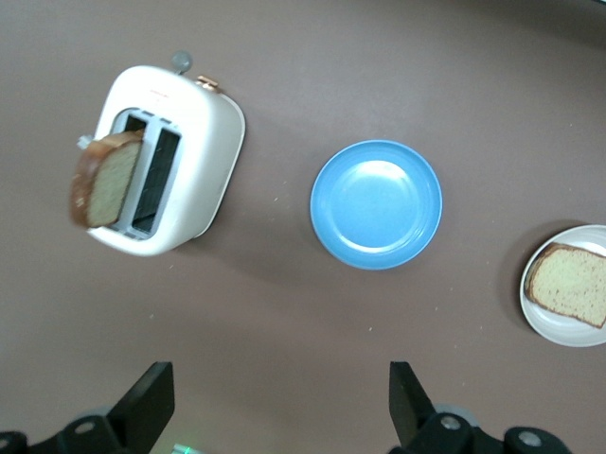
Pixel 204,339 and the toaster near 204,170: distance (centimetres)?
33.8

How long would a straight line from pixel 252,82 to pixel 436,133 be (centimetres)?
29.1

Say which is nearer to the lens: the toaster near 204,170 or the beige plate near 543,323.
toaster

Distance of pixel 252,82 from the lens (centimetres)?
55.6

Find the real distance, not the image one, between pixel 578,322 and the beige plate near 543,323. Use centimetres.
5.7

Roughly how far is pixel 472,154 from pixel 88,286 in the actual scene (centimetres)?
67.5

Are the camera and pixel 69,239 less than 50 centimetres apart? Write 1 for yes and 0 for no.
0

